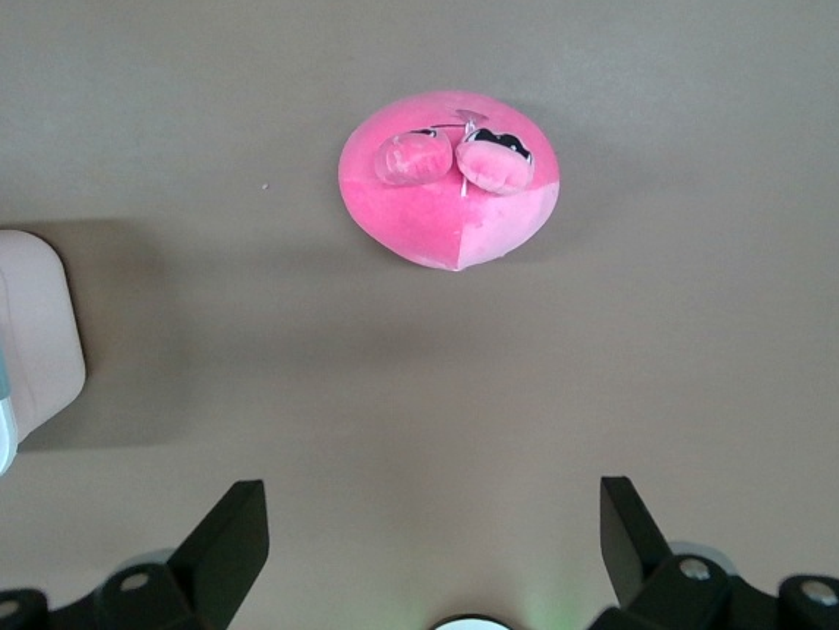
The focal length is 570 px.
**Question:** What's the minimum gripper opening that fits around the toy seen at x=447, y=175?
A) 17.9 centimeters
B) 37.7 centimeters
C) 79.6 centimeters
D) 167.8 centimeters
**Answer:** A

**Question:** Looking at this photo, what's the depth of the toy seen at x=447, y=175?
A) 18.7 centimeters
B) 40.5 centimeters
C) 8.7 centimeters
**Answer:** B

